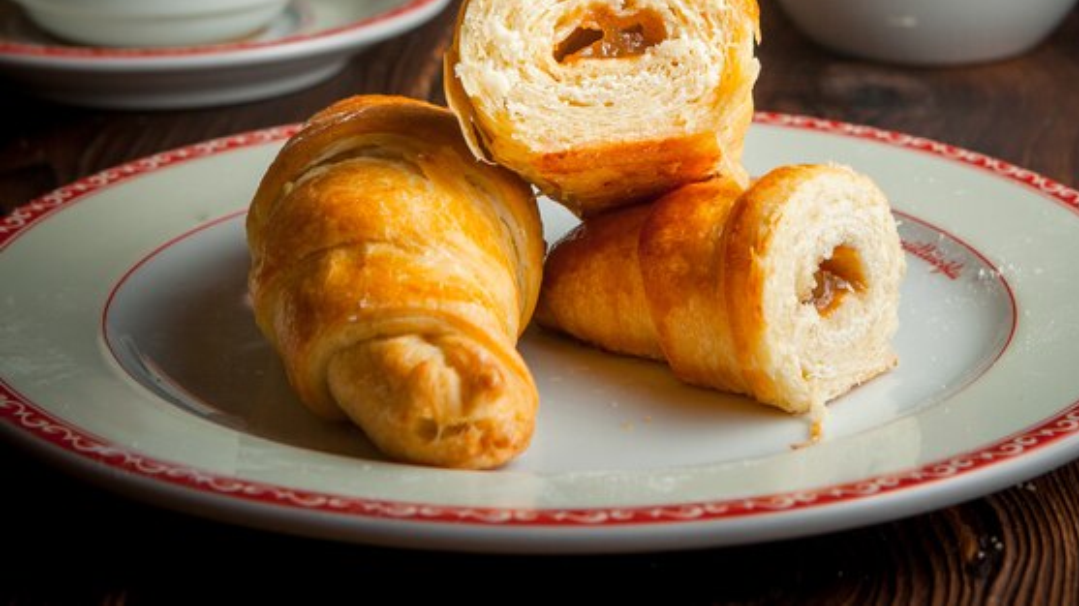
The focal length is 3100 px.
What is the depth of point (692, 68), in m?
0.70
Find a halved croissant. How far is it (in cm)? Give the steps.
Pixel: (401, 281)
Opposite edges: (332, 107), (471, 467)
Size in pixels = √((471 − 332)² + (467 − 107)²) = 386 px
True size ≈ 8.3 cm
Depth = focal length × true size / size in pixels = 3100 × 8.3 / 386 = 66.7 cm
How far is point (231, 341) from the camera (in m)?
0.70
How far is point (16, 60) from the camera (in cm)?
83.7
